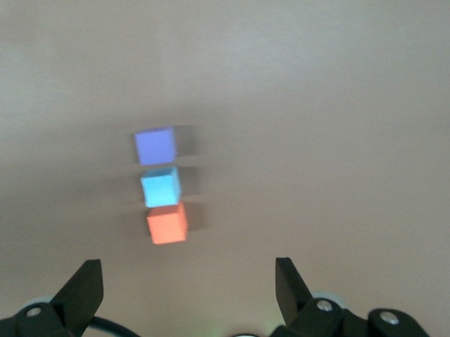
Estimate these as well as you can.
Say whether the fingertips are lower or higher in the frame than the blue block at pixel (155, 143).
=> Lower.
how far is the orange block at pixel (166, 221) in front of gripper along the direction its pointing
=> 40.4 cm.
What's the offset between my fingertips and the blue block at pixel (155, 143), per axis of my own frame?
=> 8.3 cm to the left; 4.0 cm up; 38.2 cm forward.
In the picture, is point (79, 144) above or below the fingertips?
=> Above.
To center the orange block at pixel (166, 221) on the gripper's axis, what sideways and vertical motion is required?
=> 6.8 cm to the left; 11.6 cm down.
